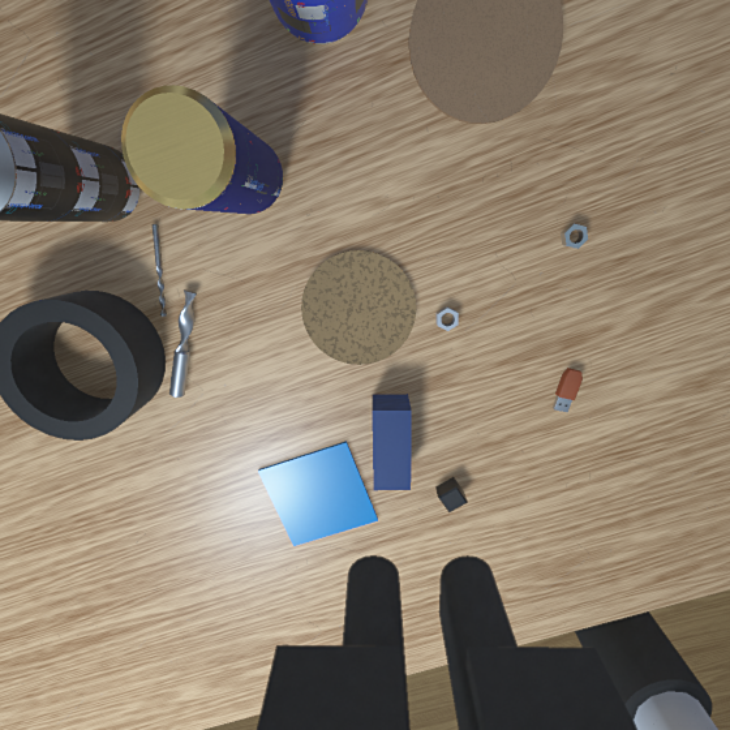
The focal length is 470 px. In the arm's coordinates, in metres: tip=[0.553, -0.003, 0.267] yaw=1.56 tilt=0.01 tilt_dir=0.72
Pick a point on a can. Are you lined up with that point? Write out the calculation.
Can: at (197, 154)
Spot straight below the gripper: (384, 333)
Gap right in the image ≈ -0.090 m
Gap up in the image ≈ 0.115 m
Image right, in the arm's axes = (cos(yaw), sin(yaw)) = (cos(1.56), sin(1.56)) = (0.011, 1.000)
Image up, in the arm's axes = (-sin(yaw), cos(yaw)) = (-1.000, 0.011)
Move = gap right * image right + gap up * image up = -0.090 * (0.011, 1.000) + 0.115 * (-1.000, 0.011) = (-0.116, -0.089) m
Target = tip + move = (0.553, -0.003) + (-0.116, -0.089) = (0.437, -0.092) m
Length of the move = sqrt((-0.116)^2 + (-0.089)^2) = 0.146 m
Lined up (within 0.02 m)? 0.146 >= 0.02, so no
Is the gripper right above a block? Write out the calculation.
Block: at (391, 441)
Spot straight below the gripper: (384, 333)
Gap right in the image ≈ 0.005 m
Gap up in the image ≈ -0.079 m
Image right, in the arm's axes = (cos(yaw), sin(yaw)) = (cos(1.56), sin(1.56)) = (0.011, 1.000)
Image up, in the arm's axes = (-sin(yaw), cos(yaw)) = (-1.000, 0.011)
Move = gap right * image right + gap up * image up = 0.005 * (0.011, 1.000) + (-0.079) * (-1.000, 0.011) = (0.079, 0.004) m
Target = tip + move = (0.553, -0.003) + (0.079, 0.004) = (0.632, 0.001) m
Length of the move = sqrt(0.079^2 + 0.004^2) = 0.079 m
Lined up (within 0.02 m)? 0.079 >= 0.02, so no
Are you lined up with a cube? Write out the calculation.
Cube: at (451, 494)
Spot straight below the gripper: (384, 333)
Gap right in the image ≈ 0.057 m
Gap up in the image ≈ -0.136 m
Image right, in the arm's axes = (cos(yaw), sin(yaw)) = (cos(1.56), sin(1.56)) = (0.011, 1.000)
Image up, in the arm's axes = (-sin(yaw), cos(yaw)) = (-1.000, 0.011)
Move = gap right * image right + gap up * image up = 0.057 * (0.011, 1.000) + (-0.136) * (-1.000, 0.011) = (0.137, 0.056) m
Target = tip + move = (0.553, -0.003) + (0.137, 0.056) = (0.690, 0.053) m
Length of the move = sqrt(0.137^2 + 0.056^2) = 0.148 m
Lined up (within 0.02 m)? 0.148 >= 0.02, so no
